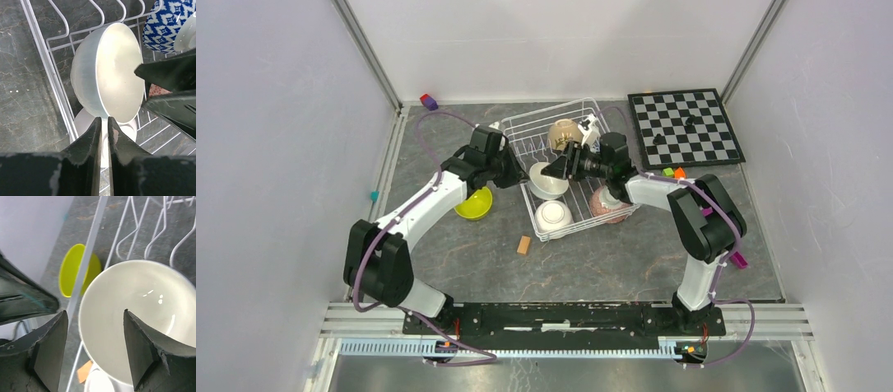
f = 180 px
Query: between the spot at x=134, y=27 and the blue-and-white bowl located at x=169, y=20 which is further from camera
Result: The spot at x=134, y=27
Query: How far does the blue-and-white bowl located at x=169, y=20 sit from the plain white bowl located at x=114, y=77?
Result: Roughly 11 cm
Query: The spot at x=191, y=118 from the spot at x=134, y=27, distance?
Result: Roughly 21 cm
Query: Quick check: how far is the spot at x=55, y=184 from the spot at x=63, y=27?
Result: Roughly 25 cm
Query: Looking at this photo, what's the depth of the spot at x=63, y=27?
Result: Roughly 25 cm
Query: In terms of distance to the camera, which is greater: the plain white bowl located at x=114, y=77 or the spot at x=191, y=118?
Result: The plain white bowl located at x=114, y=77
